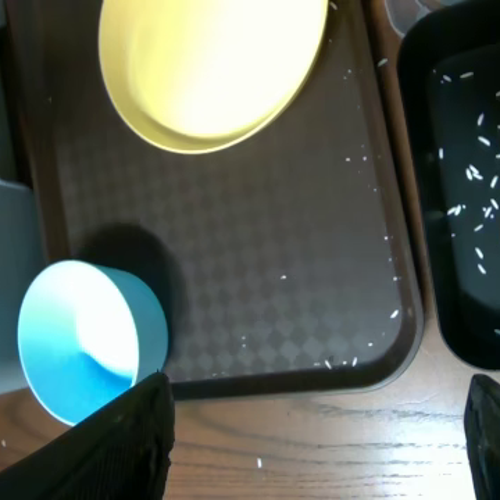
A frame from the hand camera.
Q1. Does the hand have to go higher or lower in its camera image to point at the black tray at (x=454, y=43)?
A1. up

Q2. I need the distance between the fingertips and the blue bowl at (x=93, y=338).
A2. 32.9 cm

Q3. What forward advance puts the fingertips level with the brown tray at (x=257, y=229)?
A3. 21.8 cm

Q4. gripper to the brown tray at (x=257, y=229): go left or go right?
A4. left

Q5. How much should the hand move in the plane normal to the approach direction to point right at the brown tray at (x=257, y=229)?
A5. left: 4.0 cm, down: 4.7 cm

